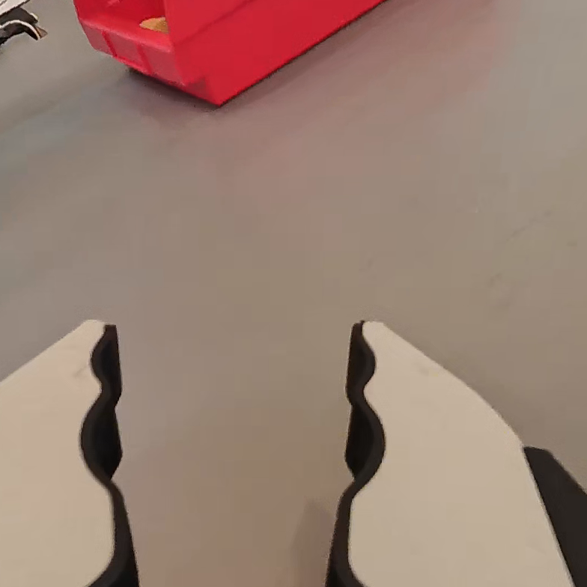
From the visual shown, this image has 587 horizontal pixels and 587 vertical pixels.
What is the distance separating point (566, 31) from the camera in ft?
1.239

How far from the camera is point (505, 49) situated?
38.5 cm

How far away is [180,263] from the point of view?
1.059ft

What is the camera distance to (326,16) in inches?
18.57

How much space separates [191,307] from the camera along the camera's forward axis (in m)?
0.292

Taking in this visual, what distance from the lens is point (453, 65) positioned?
1.275 ft

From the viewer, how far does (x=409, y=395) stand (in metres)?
0.103
